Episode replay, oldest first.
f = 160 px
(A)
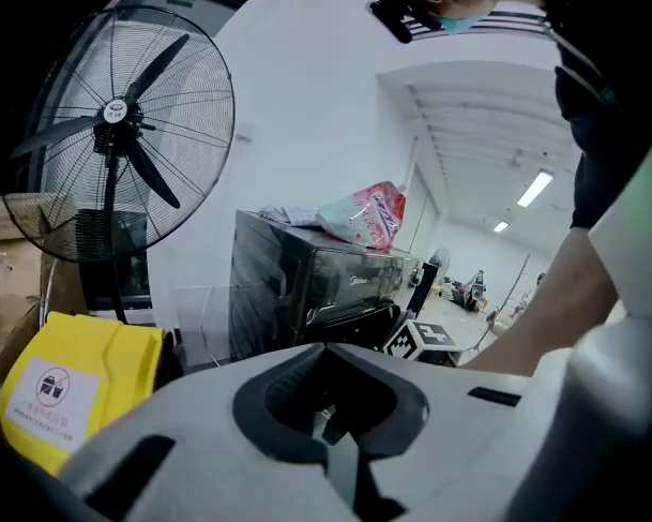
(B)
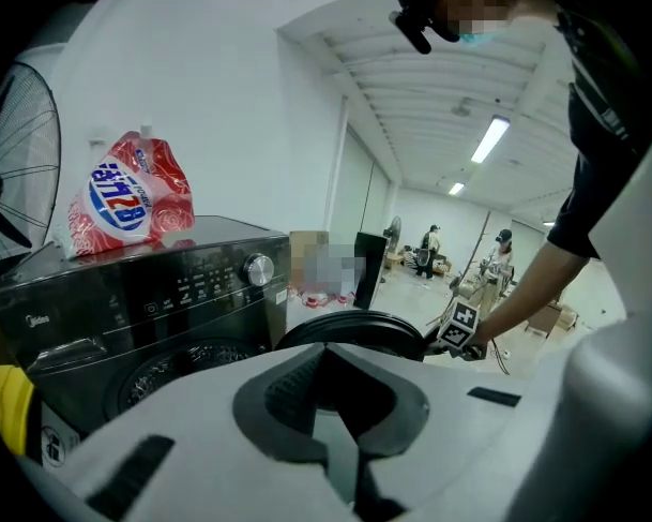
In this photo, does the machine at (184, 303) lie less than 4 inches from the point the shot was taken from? no
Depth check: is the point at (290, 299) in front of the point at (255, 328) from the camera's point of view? no
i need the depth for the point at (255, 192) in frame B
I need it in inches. Roughly 41.5 inches from the viewpoint.
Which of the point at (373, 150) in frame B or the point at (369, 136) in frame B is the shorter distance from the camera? The point at (369, 136) in frame B is closest.
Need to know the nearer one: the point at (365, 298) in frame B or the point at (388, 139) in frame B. The point at (365, 298) in frame B is closer.
